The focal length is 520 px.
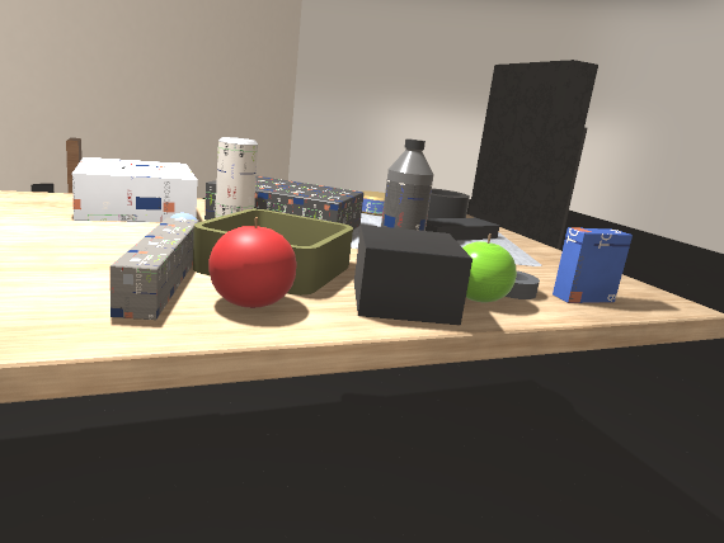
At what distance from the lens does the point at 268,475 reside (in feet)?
4.139

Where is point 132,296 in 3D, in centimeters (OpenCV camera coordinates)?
(-19.0, 2.0, 42.8)

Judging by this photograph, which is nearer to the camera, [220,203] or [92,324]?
[92,324]

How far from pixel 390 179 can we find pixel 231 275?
15.55 inches

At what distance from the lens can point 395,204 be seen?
0.782 metres

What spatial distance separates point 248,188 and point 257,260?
28.4 cm

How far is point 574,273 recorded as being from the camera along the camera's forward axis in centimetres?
60.5

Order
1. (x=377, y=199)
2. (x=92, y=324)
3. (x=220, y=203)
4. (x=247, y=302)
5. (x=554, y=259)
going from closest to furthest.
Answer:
(x=92, y=324), (x=247, y=302), (x=220, y=203), (x=554, y=259), (x=377, y=199)

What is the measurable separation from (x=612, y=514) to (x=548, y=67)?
1.998 metres

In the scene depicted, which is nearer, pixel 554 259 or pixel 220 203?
pixel 220 203

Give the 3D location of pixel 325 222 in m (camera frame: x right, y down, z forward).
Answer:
(-0.046, -0.062, 0.654)

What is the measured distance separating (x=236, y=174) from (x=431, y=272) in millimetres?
334

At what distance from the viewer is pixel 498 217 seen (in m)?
2.850

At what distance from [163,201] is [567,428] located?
1.401 metres

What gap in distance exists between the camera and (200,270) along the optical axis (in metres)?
0.563

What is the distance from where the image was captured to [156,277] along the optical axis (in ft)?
1.397

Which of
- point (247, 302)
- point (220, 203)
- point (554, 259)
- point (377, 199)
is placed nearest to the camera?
point (247, 302)

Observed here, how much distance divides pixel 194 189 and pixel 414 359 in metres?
0.457

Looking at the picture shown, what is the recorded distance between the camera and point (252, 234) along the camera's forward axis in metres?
0.462

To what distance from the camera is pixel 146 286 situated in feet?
1.401

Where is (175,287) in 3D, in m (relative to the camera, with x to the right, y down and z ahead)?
(-0.182, 0.015, 0.504)

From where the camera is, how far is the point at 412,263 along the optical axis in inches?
19.14

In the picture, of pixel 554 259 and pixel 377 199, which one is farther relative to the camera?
pixel 377 199
